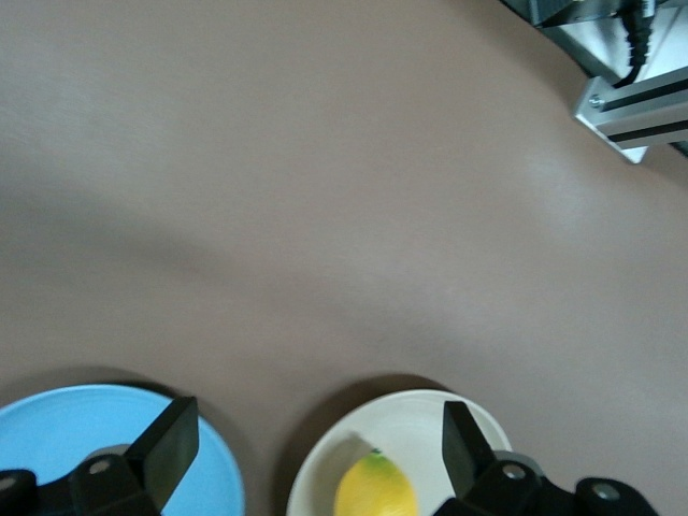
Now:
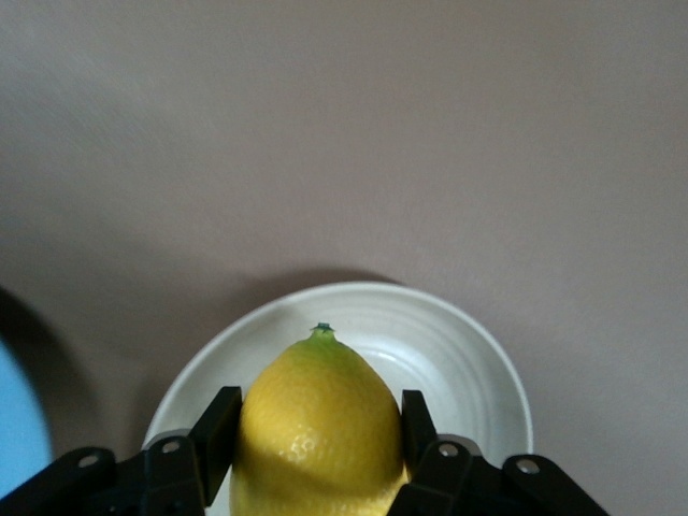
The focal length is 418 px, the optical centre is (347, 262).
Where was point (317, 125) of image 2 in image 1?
[380, 294]
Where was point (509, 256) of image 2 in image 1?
[493, 359]
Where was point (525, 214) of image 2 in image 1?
[503, 333]
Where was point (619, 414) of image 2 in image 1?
[566, 451]
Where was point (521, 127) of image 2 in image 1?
[500, 282]
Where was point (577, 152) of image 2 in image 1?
[535, 293]
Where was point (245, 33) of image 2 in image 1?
[340, 246]
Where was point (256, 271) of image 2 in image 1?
[344, 380]
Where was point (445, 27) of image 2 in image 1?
[454, 229]
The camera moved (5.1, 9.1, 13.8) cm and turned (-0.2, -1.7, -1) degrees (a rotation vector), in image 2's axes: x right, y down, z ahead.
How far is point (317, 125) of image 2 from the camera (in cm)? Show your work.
Match in image 1: (380, 294)
Lens distortion: small
With the camera's turn undone = (380, 294) rotated by (0.2, 1.7, 1) degrees = (392, 293)
Parallax in y = 293 - 125 = 168 px
Pixels from centre = 293 - 262 = 31 px
Depth = (focal length · move down - pixels from centre · move ahead) / parallax = (418 · 9.1 - 31 · 13.8) / 168 = (3803.8 - 427.8) / 168 = 3376 / 168 = 20.1 cm
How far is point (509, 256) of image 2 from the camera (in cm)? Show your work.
Match in image 1: (493, 359)
Lens distortion: small
With the camera's turn undone = (493, 359) rotated by (0.2, 1.7, 1) degrees = (505, 361)
Parallax in y = 361 - 256 = 105 px
Pixels from centre = 361 - 262 = 99 px
Depth = (focal length · move down - pixels from centre · move ahead) / parallax = (418 · 9.1 - 99 · 13.8) / 105 = (3803.8 - 1366.2) / 105 = 2437.6 / 105 = 23.2 cm
